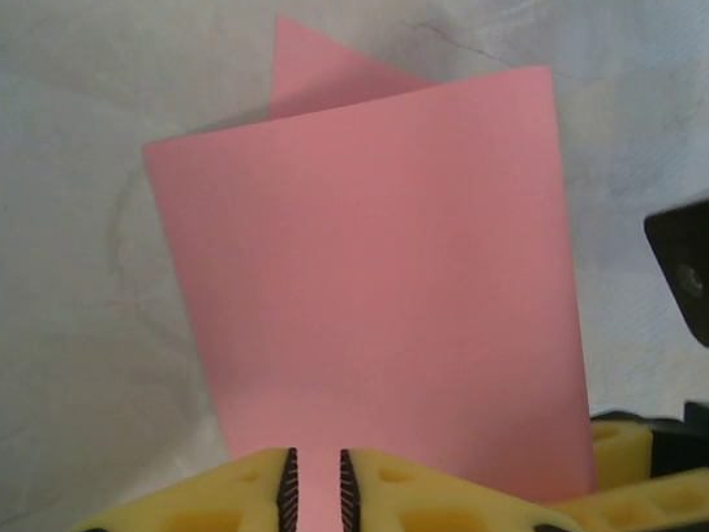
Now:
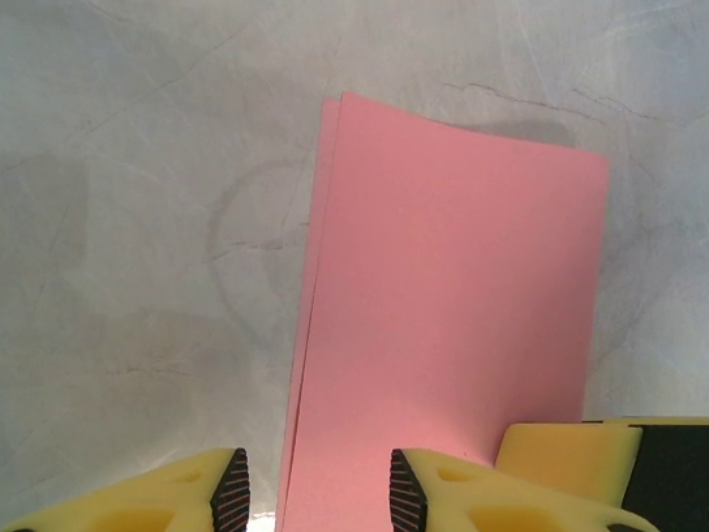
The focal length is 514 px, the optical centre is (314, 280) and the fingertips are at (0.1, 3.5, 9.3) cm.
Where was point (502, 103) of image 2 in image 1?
[447, 47]
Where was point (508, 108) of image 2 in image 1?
[452, 53]
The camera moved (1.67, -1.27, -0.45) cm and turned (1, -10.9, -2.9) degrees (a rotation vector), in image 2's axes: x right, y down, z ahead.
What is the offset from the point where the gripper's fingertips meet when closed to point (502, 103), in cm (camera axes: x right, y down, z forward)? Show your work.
Same point in image 1: (447, 47)
Lens distortion: small
Corrected for the turn = (447, 47) rotated by (-1, 10.9, 2.9) degrees = (569, 51)
Parallax in x = 569 - 502 = 67 px
Pixels from centre = 569 - 314 = 255 px
Depth = (focal length · move right - pixels from centre · move ahead) / parallax = (514 · 1.67 - 255 · (-0.45)) / 67 = (858.38 - (-114.75)) / 67 = 973.13 / 67 = 14.5 cm
Right of the camera = (x - centre x) · depth / focal length = (502 - 314) · 14.5 / 514 = 5.3 cm
Down from the camera = (y - centre y) · depth / focal length = (103 - 280) · 14.5 / 514 = -5.0 cm
Offset = (right, down, depth) - fingertips = (5.3, -5.0, 14.5) - (0.1, 3.5, 9.3) = (5.2, -8.5, 5.2) cm
Would closing now pinch that exact spot? no
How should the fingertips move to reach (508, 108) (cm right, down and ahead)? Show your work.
Same point in image 1: (452, 53)
Lens distortion: small
Corrected for the turn = (452, 53) rotated by (-1, 10.9, 2.9) degrees = (575, 57)
Parallax in x = 575 - 508 = 67 px
Pixels from centre = 575 - 314 = 261 px
Depth = (focal length · move right - pixels from centre · move ahead) / parallax = (514 · 1.67 - 261 · (-0.45)) / 67 = (858.38 - (-117.45)) / 67 = 975.83 / 67 = 14.6 cm
Right of the camera = (x - centre x) · depth / focal length = (508 - 314) · 14.6 / 514 = 5.5 cm
Down from the camera = (y - centre y) · depth / focal length = (108 - 280) · 14.6 / 514 = -4.9 cm
Offset = (right, down, depth) - fingertips = (5.5, -4.9, 14.6) - (0.1, 3.5, 9.3) = (5.4, -8.4, 5.3) cm
Would closing now pinch that exact spot? no
